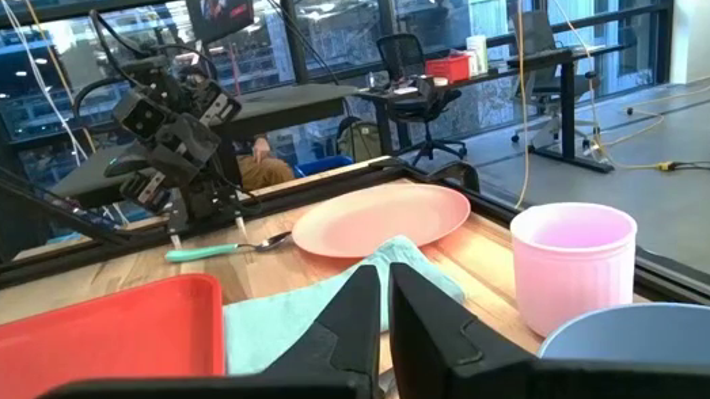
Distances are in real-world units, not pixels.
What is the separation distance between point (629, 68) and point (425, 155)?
236.0cm

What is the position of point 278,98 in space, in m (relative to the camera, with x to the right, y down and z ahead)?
(-0.229, -0.303, 1.320)

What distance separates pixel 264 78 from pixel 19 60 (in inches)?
72.58

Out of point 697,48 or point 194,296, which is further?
point 697,48

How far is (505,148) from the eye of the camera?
4.01 metres

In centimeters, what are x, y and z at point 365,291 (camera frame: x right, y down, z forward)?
(0.2, 1.8, 8.7)

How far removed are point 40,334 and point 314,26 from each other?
146.52 inches

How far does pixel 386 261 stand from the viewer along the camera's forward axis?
1.599 feet

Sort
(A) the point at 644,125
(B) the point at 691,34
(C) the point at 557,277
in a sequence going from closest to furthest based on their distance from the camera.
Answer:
(C) the point at 557,277, (A) the point at 644,125, (B) the point at 691,34

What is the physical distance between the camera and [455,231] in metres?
0.57

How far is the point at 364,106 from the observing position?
3.74 metres

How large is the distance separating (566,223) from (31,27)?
4068 millimetres

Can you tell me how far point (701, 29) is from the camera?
4315 millimetres

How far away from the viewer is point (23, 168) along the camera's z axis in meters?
3.32

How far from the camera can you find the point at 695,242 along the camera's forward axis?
6.640ft

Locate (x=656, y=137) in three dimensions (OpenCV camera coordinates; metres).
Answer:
(2.281, -0.467, 3.410)

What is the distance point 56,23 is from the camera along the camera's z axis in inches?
128.19

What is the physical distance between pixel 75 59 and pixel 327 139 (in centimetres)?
207.3

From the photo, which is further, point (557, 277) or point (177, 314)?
point (177, 314)

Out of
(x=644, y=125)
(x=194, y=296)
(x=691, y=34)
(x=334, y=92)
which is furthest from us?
(x=691, y=34)

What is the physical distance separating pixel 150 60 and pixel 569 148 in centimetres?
329.5

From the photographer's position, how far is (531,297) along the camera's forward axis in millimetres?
346

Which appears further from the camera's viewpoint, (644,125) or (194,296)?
(644,125)
